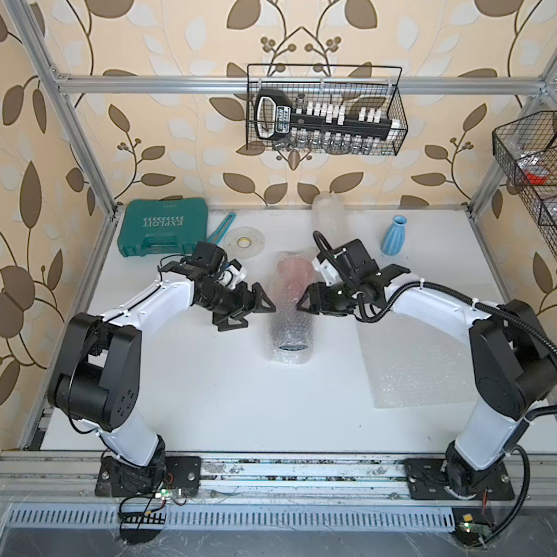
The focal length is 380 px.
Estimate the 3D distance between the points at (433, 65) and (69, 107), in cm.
90.9
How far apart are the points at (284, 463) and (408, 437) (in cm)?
27.3
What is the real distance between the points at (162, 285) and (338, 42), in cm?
67.5
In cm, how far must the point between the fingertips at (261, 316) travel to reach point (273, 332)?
4.5
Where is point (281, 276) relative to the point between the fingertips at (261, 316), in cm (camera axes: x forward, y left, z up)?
9.0, -4.7, 8.5
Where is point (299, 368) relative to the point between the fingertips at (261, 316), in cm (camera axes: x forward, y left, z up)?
2.8, -8.7, -12.7
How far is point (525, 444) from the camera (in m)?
0.685
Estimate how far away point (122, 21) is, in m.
0.840
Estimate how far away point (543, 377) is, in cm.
48.5
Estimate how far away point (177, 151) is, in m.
1.096
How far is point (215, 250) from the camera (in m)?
0.772
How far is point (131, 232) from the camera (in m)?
1.117
